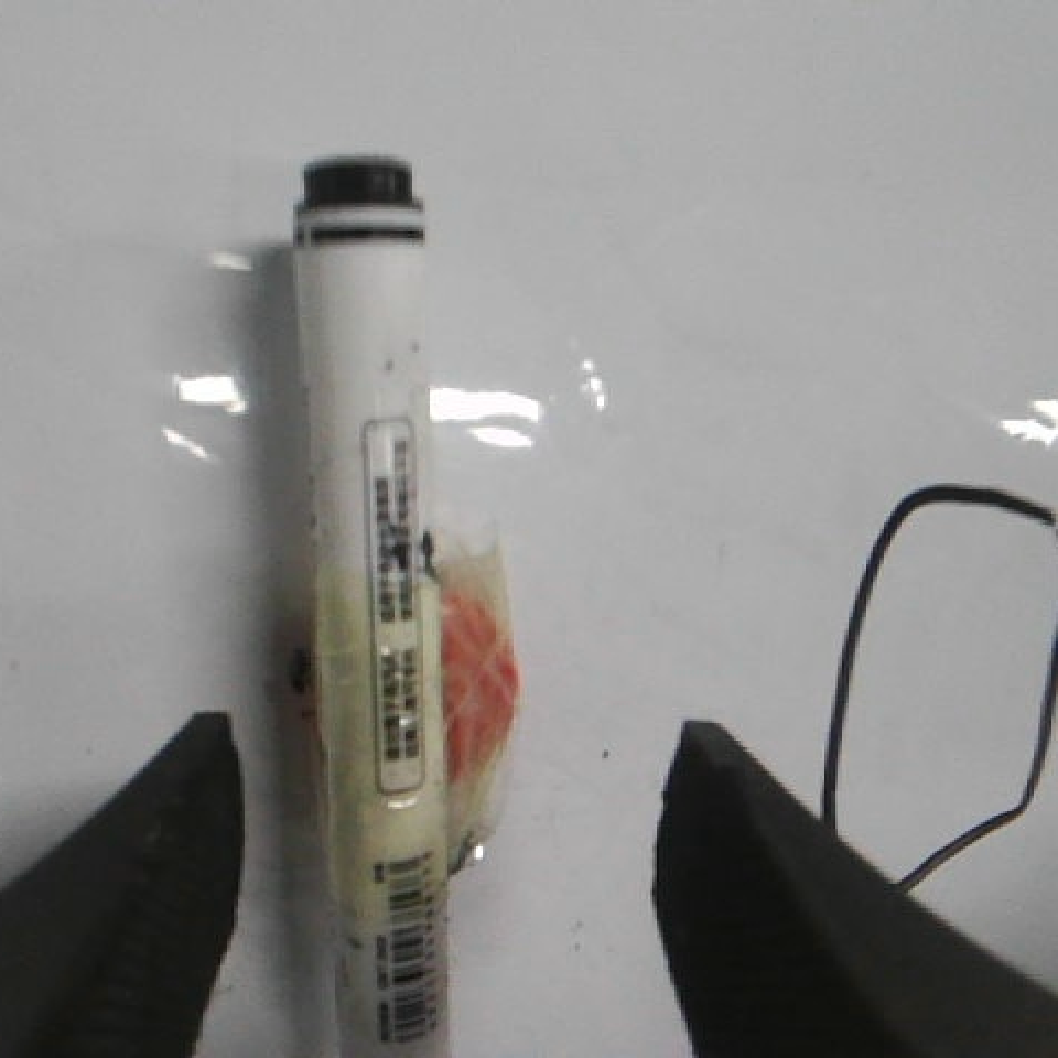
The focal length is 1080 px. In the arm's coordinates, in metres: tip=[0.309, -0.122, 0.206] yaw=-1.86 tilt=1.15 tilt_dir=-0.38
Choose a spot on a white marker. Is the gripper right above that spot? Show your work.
White marker: at (360, 214)
Where the gripper would land: (416, 873)
Gap right in the image ≈ -0.021 m
Gap up in the image ≈ 0.041 m
Image right, in the arm's axes = (cos(yaw), sin(yaw)) = (cos(-1.86), sin(-1.86)) = (-0.285, -0.958)
Image up, in the arm's axes = (-sin(yaw), cos(yaw)) = (0.958, -0.285)
Move = gap right * image right + gap up * image up = -0.021 * (-0.285, -0.958) + 0.041 * (0.958, -0.285) = (0.045, 0.008) m
New position = tip + move = (0.309, -0.122) + (0.045, 0.008) = (0.354, -0.114) m
Length of the move = sqrt(0.045^2 + 0.008^2) = 0.046 m
Lined up (within 0.02 m)? 0.046 >= 0.02, so no
